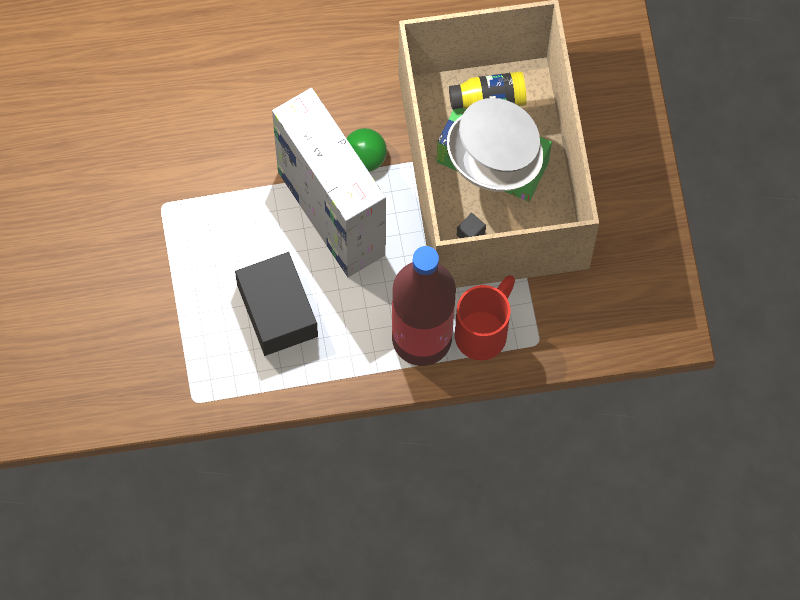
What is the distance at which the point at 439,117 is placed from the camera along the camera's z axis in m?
3.650

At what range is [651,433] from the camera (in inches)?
165.58

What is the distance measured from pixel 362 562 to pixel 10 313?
81.1cm

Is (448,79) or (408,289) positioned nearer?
(408,289)

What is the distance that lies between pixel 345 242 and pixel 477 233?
0.637 feet

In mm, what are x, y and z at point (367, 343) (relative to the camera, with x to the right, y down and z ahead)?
(-41, 55, 3555)

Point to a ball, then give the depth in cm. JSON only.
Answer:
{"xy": [368, 147], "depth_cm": 357.9}

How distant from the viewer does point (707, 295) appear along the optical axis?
427.5 centimetres

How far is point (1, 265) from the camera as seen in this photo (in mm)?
3585

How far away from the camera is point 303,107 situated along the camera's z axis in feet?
11.249

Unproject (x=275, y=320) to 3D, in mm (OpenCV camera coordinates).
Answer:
(-154, 25, 3504)

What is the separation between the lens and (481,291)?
348.8cm

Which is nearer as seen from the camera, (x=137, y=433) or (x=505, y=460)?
(x=137, y=433)

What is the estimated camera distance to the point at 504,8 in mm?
3516

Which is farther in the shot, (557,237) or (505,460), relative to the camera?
(505,460)

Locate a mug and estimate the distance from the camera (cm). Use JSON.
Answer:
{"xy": [483, 320], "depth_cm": 356.2}

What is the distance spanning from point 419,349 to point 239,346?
237 millimetres

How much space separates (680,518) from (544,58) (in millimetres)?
833

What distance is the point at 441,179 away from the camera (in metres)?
3.622
